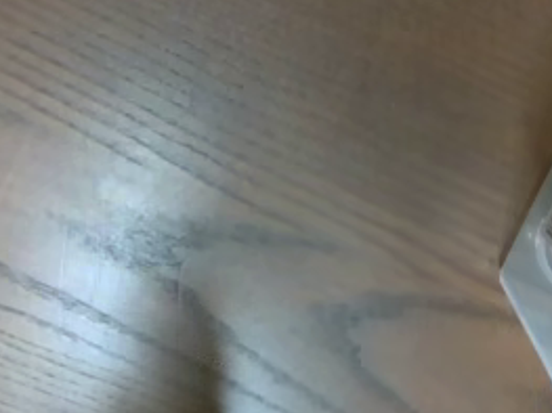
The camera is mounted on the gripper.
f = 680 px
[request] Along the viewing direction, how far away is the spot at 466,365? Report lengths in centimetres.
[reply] around 32.4 centimetres
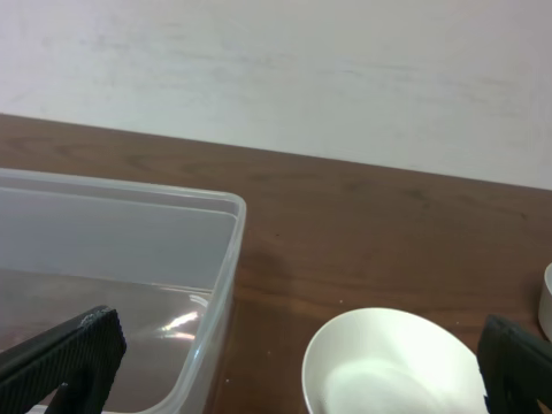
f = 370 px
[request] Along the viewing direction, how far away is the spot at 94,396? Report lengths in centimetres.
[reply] around 8.8 centimetres
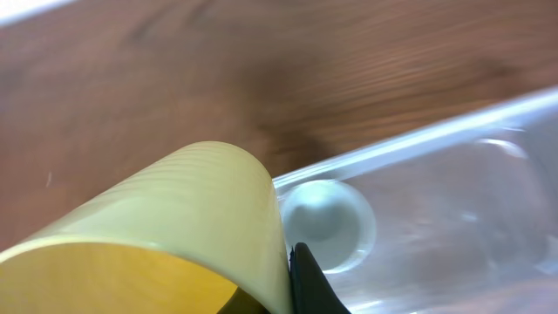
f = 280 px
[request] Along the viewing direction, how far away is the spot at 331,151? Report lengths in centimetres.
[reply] around 33.1 centimetres
